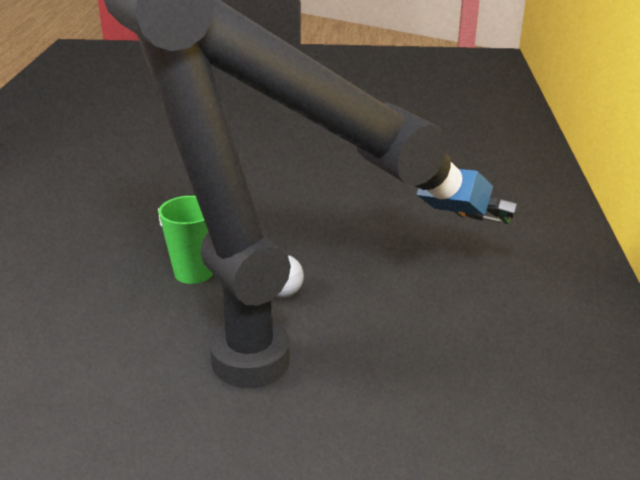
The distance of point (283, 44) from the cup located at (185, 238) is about thirty-five centimetres.
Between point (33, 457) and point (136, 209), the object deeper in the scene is point (136, 209).
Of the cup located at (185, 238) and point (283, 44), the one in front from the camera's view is point (283, 44).
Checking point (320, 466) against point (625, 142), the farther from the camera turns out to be point (625, 142).
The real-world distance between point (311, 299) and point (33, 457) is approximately thirty-eight centimetres.
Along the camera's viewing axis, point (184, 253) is ninety-nine centimetres out.
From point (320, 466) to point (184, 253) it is thirty-five centimetres.
